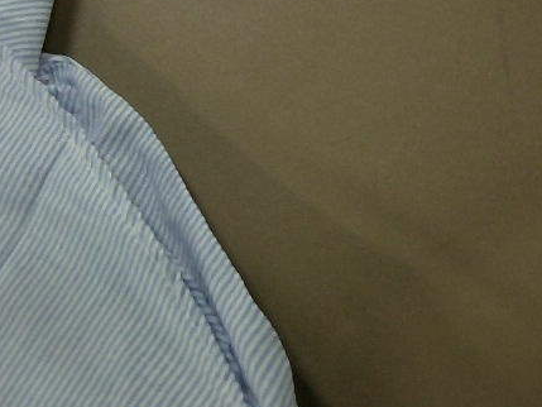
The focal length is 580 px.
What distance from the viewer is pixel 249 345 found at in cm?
16.3

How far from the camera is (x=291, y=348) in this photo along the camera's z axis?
18.1 cm

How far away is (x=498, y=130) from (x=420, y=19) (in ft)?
0.139

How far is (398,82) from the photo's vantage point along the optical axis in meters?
0.186

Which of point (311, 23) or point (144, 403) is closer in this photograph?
point (144, 403)

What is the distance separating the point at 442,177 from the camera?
0.590ft

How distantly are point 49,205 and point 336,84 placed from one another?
0.101 metres

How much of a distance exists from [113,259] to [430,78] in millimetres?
113

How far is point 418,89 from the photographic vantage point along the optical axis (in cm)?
18.4

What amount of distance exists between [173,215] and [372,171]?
64mm

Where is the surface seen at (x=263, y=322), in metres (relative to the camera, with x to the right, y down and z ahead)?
(-0.002, 0.033, 0.165)

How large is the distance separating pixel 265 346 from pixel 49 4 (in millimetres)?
142

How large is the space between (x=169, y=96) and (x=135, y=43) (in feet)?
0.080

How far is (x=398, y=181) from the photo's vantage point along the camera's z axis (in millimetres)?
182

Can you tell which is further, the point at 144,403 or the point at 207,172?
the point at 207,172

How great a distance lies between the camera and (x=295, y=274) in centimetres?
18.4

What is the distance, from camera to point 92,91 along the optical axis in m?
0.198

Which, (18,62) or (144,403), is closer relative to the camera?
(144,403)

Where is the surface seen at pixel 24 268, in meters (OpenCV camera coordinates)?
(-0.080, 0.021, 0.186)

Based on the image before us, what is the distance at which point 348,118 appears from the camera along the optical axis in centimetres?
18.7

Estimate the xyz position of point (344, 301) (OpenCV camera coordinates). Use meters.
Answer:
(0.022, 0.029, 0.180)
